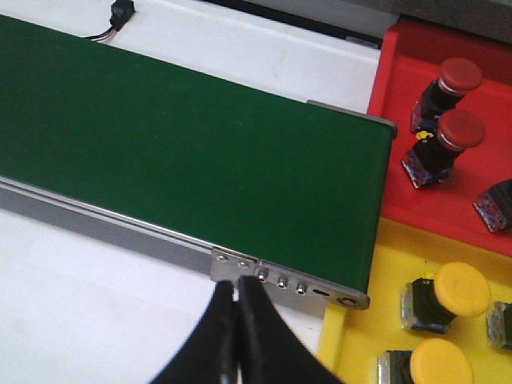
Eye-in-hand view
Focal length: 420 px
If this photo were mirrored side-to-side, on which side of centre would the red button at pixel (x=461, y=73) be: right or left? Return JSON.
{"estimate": "left"}
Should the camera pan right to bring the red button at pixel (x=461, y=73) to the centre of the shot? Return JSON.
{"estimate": "yes"}
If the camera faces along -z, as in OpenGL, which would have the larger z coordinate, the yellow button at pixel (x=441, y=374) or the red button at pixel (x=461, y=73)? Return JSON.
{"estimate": "the yellow button"}
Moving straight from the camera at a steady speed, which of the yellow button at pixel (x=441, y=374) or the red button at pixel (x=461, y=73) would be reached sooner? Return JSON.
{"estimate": "the yellow button"}
